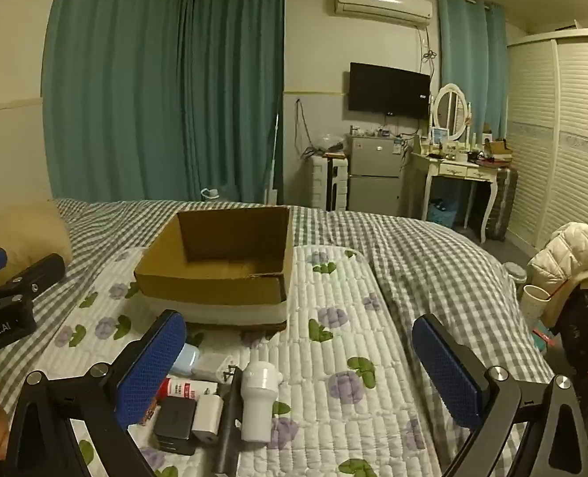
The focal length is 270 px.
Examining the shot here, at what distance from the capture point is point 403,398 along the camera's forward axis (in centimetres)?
26.1

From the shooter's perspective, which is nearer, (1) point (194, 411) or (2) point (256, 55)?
(1) point (194, 411)

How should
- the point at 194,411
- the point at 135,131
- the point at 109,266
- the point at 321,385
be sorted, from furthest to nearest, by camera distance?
the point at 135,131 → the point at 109,266 → the point at 321,385 → the point at 194,411

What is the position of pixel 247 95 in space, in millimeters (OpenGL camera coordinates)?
(-416, 1253, -2145)

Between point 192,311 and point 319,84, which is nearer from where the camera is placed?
point 192,311

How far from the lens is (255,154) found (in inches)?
93.41

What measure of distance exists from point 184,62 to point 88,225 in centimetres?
205.3

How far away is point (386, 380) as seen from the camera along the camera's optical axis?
288 mm

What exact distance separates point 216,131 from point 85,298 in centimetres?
219.5

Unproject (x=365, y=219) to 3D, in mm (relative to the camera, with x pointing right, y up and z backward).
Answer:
(186, 50, -697)

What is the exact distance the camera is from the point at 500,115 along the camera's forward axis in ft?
6.315

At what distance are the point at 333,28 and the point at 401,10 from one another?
0.642 metres

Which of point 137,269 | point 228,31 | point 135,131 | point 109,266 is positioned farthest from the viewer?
point 228,31

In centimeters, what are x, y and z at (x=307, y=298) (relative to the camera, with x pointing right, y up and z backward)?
(2.1, -9.9, -44.1)

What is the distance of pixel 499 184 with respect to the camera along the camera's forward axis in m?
1.865

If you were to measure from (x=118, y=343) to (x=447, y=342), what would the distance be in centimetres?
43.6

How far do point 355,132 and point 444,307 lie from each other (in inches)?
77.33

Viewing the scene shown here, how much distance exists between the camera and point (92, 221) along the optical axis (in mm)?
648

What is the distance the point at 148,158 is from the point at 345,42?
1861mm

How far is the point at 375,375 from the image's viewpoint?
11.67 inches

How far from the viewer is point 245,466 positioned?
213mm

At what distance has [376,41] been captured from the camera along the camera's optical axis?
1.838 metres

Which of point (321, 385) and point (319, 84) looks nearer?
point (321, 385)
